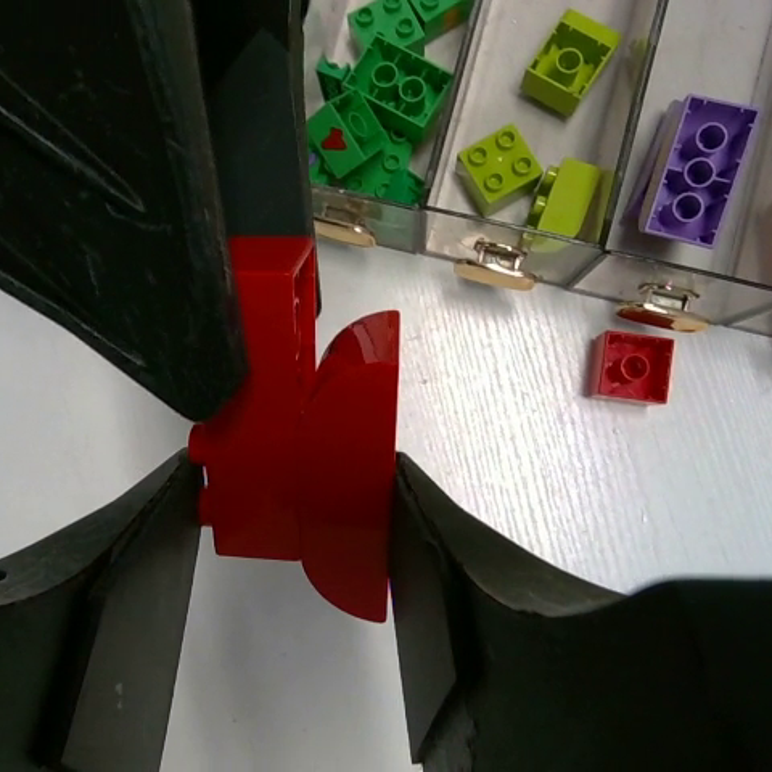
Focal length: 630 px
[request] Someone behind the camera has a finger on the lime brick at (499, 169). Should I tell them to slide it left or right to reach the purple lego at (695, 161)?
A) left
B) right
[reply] B
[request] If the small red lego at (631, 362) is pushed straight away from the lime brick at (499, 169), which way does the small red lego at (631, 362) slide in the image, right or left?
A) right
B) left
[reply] A
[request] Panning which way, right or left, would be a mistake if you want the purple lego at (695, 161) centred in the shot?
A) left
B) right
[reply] A
